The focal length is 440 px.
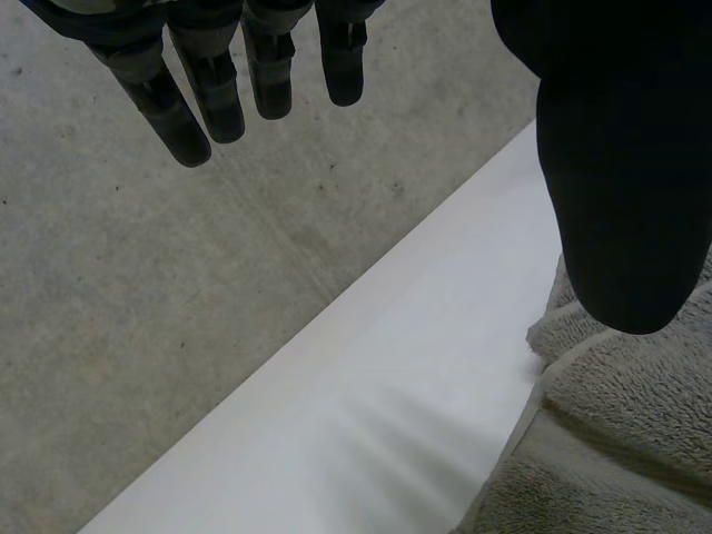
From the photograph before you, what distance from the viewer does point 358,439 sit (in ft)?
1.153

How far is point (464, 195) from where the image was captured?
28.81 inches

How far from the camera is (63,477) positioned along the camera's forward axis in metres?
0.567

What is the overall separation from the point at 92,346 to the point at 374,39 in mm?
632

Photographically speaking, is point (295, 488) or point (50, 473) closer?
point (295, 488)

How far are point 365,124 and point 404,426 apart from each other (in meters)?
0.528

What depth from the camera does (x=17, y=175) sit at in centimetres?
53.2

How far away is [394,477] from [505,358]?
120 millimetres

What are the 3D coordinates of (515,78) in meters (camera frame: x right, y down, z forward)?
(0.309, -0.375, 0.846)

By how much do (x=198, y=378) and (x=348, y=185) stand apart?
1.224ft

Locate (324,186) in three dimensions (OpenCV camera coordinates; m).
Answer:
(-0.052, -0.134, 0.692)

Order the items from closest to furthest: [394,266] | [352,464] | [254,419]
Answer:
[352,464], [254,419], [394,266]

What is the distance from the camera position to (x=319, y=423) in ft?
1.336

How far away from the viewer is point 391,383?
0.395 metres

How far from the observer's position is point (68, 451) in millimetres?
567

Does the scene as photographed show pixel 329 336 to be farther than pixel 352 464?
Yes

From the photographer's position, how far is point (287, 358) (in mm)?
605

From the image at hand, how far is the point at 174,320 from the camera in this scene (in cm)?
60.9

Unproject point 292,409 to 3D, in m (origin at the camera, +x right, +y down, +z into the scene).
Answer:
(-0.069, 0.149, 0.465)

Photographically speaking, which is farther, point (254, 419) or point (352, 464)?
point (254, 419)

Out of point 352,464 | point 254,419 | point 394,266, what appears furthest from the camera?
point 394,266

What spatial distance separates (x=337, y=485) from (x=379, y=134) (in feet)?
1.854

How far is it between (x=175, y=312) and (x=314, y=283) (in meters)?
0.207
